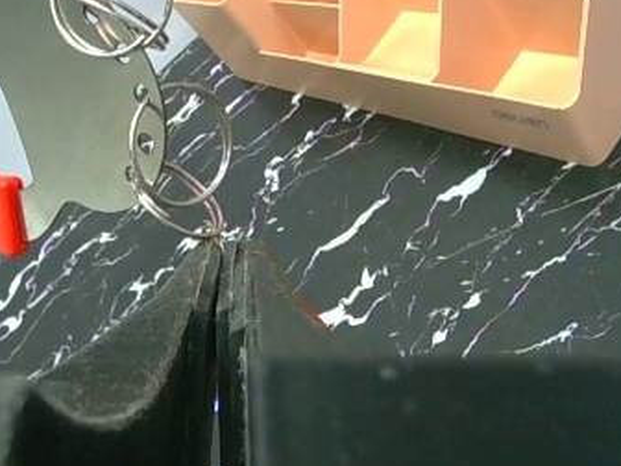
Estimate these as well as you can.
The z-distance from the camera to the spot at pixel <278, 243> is 44 cm.
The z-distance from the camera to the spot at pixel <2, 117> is 66 cm.
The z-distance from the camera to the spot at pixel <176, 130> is 59 cm.
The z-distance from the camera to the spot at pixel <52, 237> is 61 cm.
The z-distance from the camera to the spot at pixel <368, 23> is 44 cm.
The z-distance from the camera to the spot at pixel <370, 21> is 44 cm.
